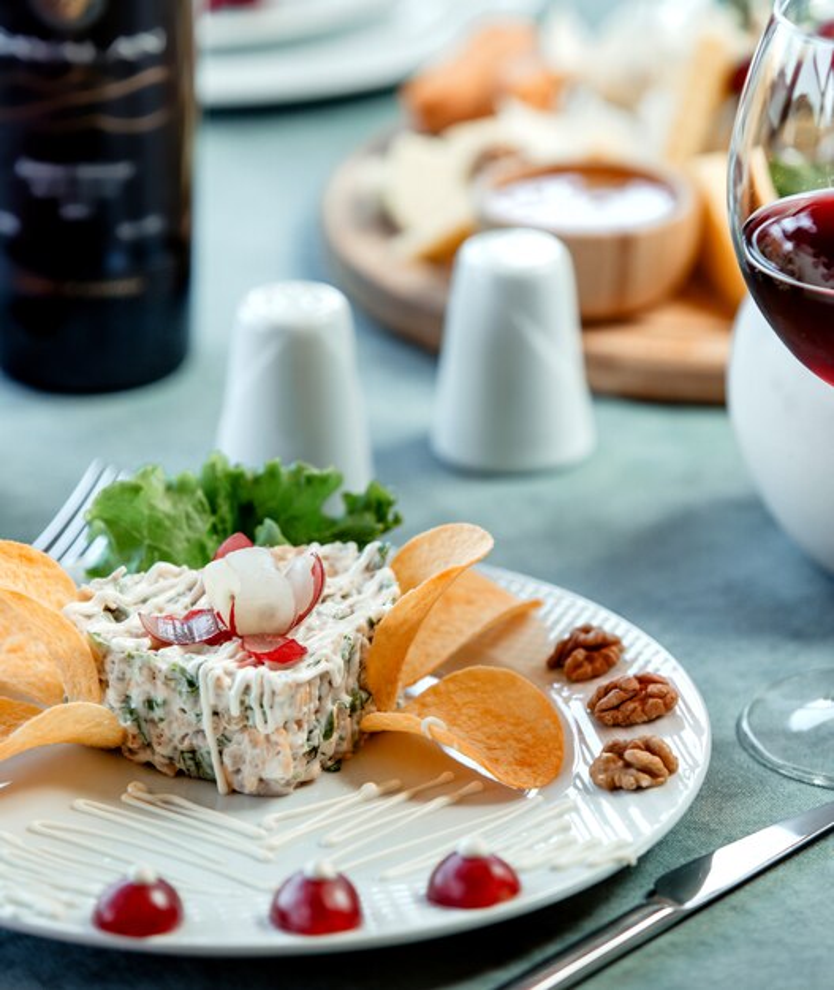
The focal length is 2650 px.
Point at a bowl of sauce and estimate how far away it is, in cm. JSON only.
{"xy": [603, 226], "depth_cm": 99.6}
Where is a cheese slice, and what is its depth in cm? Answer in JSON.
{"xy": [717, 230], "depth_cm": 102.2}
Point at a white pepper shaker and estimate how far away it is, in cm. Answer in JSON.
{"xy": [511, 358], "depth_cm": 92.0}
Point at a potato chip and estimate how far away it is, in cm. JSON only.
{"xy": [486, 723], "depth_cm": 70.5}
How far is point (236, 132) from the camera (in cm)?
125.8
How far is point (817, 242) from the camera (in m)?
0.699
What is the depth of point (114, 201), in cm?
92.1
